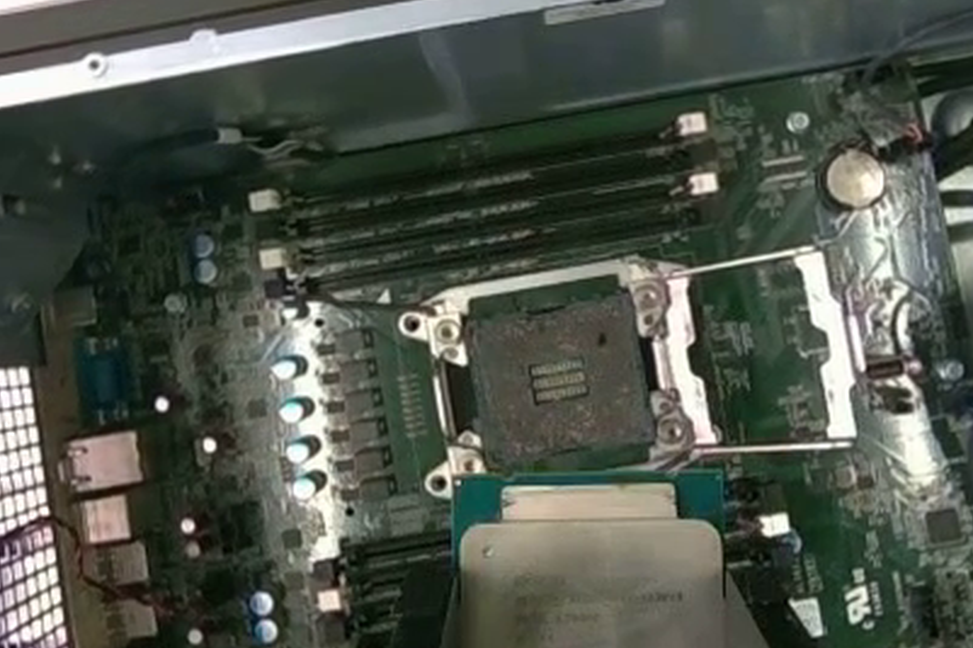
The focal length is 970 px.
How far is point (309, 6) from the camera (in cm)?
19.3
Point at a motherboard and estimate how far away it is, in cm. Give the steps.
Position in the image: (670, 287)
Endpoints: (65, 478), (972, 382)
Apparent size = √((972 − 65)² + (478 − 382)²) = 912 px
Actual size ≈ 30.3 cm
Depth = focal length × actual size ÷ apparent size = 970 × 30.3 ÷ 912 = 32.2 cm
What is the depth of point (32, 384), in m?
0.302
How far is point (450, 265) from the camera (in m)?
0.337
